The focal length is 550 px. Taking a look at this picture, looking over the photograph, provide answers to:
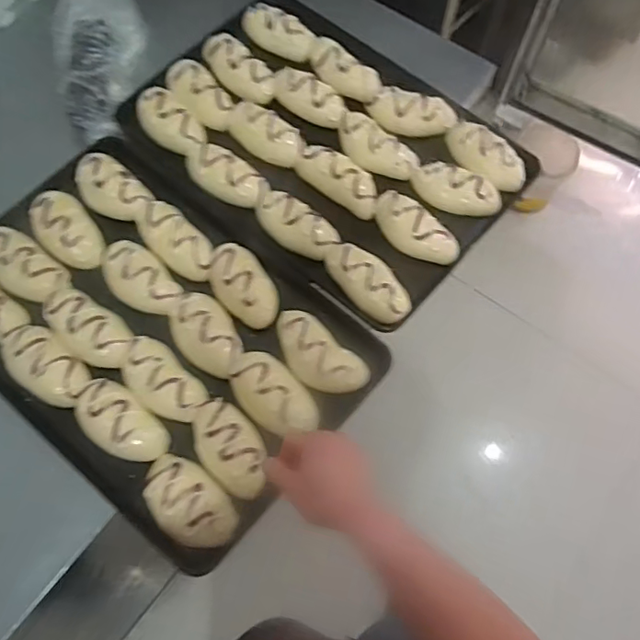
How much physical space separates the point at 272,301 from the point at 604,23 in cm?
177.3

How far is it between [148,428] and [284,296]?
26.8cm

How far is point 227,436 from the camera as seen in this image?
69.9cm

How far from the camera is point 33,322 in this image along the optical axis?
791 millimetres

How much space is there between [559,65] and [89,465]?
2.085m

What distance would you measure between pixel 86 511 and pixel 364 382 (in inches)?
15.89

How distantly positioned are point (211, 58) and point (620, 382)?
1539 millimetres

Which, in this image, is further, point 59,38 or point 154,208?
point 59,38

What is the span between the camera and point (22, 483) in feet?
2.370

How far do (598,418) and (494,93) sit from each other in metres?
1.061

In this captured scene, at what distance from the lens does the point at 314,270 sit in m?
0.834

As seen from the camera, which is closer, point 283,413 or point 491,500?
point 283,413

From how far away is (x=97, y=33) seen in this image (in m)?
0.958

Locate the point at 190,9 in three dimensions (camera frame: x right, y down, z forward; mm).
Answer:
(-268, -637, 1219)

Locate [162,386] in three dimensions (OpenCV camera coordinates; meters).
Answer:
(-0.212, 0.091, 0.734)

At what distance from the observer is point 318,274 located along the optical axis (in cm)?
83.2

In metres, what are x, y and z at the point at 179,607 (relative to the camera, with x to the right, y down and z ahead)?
(-0.381, 0.778, 1.413)

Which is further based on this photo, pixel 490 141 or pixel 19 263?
pixel 490 141

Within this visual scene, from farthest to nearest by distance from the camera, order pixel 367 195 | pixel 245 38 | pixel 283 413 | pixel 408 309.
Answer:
1. pixel 245 38
2. pixel 367 195
3. pixel 408 309
4. pixel 283 413

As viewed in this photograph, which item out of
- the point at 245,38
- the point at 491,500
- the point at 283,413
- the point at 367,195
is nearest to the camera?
the point at 283,413

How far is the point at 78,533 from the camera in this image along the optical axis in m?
0.679

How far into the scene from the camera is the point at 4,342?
754 mm

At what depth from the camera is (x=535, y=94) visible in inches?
64.84
